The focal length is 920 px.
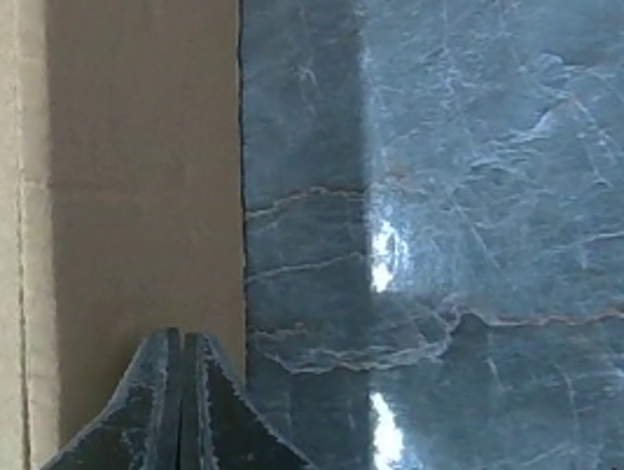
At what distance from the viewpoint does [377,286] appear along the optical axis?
0.173m

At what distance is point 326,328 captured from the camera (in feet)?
0.584

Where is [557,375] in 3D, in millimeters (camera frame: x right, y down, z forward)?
(41, 24, 160)

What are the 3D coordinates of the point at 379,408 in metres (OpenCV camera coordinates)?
(0.012, 0.032, 0.174)

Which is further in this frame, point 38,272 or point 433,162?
point 433,162

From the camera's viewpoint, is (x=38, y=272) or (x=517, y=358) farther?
(x=517, y=358)

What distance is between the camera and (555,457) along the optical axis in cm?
16.1

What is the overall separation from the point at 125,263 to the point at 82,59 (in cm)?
3.3

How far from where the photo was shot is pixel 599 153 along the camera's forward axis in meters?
0.157

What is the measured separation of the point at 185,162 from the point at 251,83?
0.029 meters

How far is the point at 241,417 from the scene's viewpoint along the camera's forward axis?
105mm

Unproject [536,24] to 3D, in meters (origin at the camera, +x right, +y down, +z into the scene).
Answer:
(0.038, -0.036, 0.160)

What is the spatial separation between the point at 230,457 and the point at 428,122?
0.092 metres

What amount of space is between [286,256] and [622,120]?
65 millimetres

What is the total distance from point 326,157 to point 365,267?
2.2 centimetres

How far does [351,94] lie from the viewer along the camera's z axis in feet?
0.573

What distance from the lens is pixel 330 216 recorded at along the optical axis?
6.97 inches

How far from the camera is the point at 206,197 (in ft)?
0.556

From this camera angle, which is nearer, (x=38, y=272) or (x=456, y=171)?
(x=38, y=272)

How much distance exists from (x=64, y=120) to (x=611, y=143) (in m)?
0.088

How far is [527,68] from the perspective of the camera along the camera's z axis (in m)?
0.161
